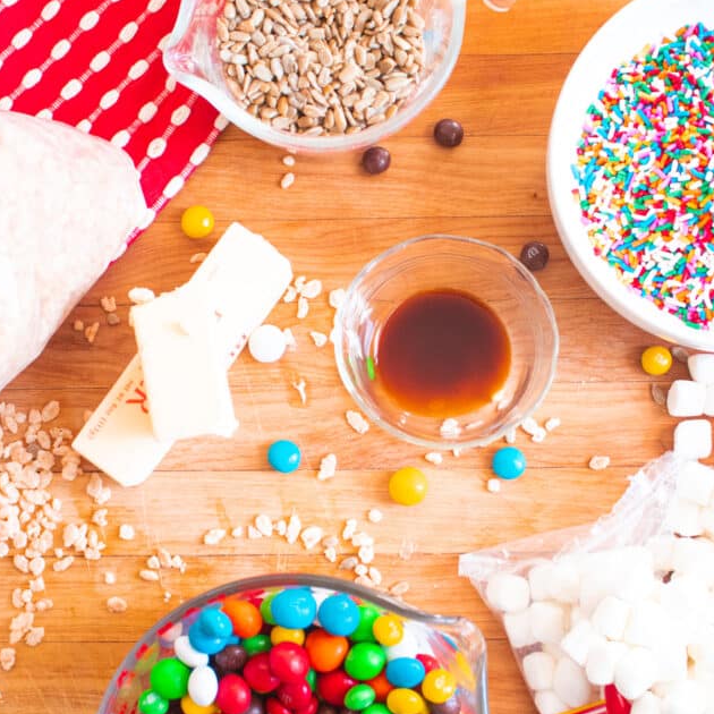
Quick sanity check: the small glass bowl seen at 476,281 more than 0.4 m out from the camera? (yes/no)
yes
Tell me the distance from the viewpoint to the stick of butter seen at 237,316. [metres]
0.641 m
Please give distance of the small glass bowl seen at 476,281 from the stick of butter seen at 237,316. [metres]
0.104 m
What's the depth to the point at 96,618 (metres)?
0.647 m
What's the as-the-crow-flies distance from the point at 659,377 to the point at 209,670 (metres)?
0.226 m
